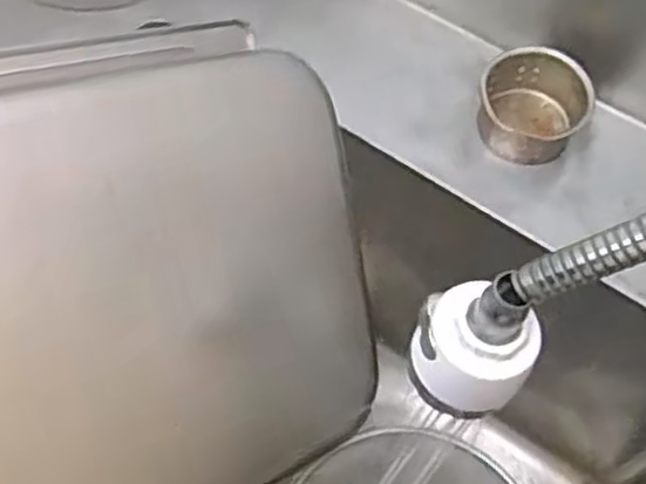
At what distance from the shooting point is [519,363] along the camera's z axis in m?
0.314

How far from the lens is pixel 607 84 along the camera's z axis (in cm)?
58.0

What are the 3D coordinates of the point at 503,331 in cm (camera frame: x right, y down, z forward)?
(6.9, 3.4, 30.9)

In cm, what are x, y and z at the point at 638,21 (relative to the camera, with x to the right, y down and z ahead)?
(20.9, -14.6, 54.8)

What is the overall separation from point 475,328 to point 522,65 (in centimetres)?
31.4

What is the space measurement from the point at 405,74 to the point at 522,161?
0.396ft

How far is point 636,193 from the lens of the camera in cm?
54.8

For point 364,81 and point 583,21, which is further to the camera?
point 364,81

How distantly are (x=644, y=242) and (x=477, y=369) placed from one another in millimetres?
82

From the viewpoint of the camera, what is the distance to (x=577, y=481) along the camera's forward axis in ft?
2.463

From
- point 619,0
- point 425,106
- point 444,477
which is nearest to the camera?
point 619,0

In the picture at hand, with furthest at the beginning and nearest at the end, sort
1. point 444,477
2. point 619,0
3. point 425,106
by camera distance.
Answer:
point 444,477 → point 425,106 → point 619,0

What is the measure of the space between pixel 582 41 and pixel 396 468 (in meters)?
0.417

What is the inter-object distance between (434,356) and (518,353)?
3.3 centimetres

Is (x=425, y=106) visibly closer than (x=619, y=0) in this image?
No

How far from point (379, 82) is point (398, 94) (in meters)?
0.019

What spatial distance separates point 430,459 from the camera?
0.759m

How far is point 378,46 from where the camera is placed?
2.064 feet

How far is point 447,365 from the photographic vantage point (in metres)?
0.319

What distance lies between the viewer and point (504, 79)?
579 mm

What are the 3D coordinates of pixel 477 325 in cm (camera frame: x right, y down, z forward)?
(5.9, 3.2, 30.9)

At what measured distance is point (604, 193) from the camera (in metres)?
0.554
